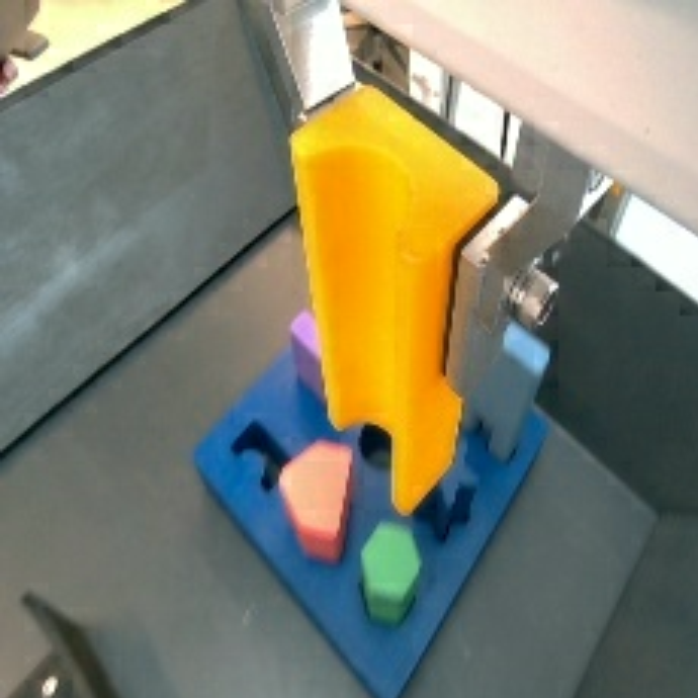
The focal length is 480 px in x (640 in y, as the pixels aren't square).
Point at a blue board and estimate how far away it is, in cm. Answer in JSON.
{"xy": [383, 660], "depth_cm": 34.4}
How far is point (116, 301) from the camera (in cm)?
50.6
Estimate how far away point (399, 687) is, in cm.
33.7
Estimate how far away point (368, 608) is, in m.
0.34
